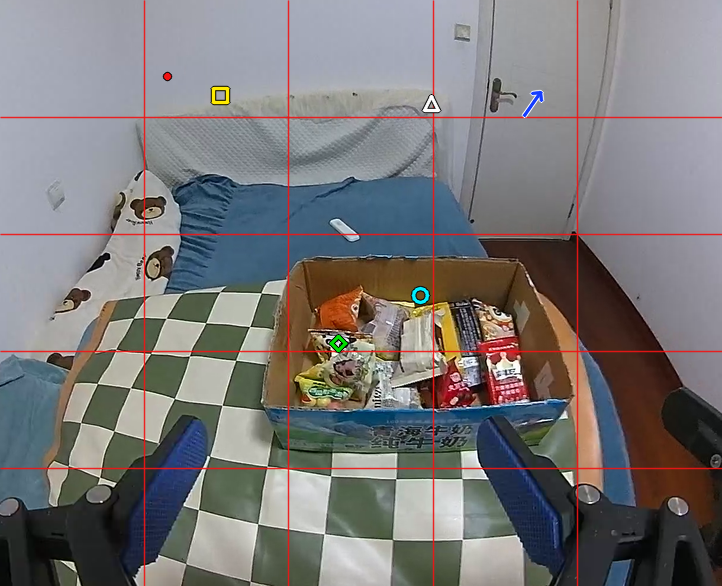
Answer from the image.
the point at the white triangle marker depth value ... 151.2 cm
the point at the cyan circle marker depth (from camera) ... 53.9 cm
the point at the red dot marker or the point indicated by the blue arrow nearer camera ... The point at the red dot marker
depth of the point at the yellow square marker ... 139.2 cm
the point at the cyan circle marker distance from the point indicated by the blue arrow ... 170.8 cm
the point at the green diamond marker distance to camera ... 45.5 cm
